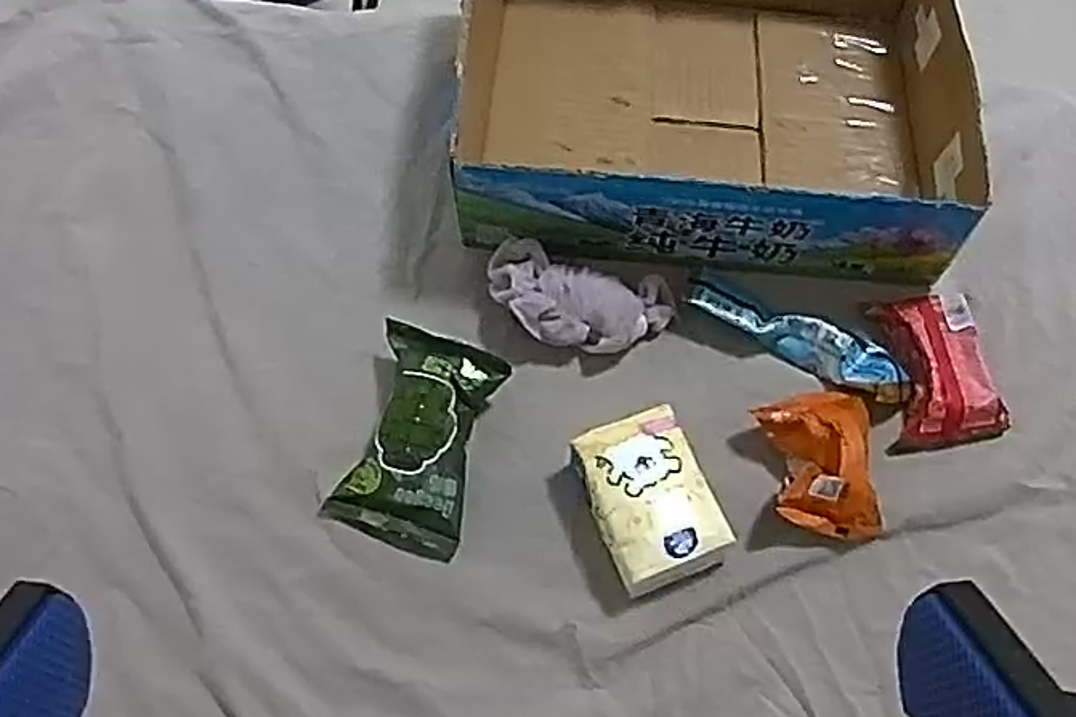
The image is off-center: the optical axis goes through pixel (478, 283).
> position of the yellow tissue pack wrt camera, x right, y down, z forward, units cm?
8.6, 11.1, 51.3
